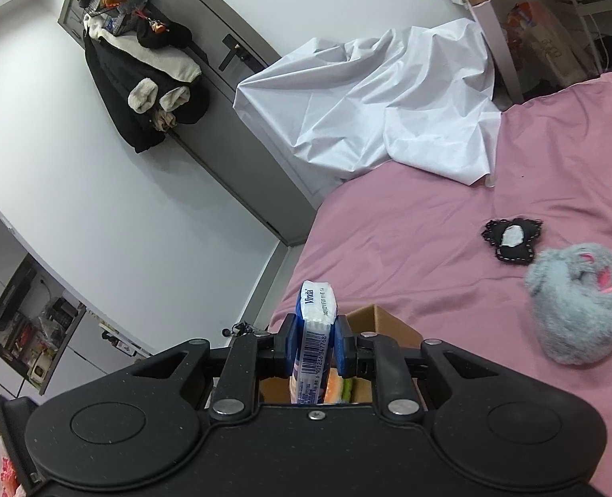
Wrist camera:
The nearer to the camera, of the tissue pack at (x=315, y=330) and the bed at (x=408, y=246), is the tissue pack.
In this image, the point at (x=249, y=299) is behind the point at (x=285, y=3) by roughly 78.1 cm.
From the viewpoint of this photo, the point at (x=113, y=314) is 106.3 cm away.
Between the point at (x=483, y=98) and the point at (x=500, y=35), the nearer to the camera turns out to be the point at (x=500, y=35).
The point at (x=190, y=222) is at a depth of 142.2 cm.
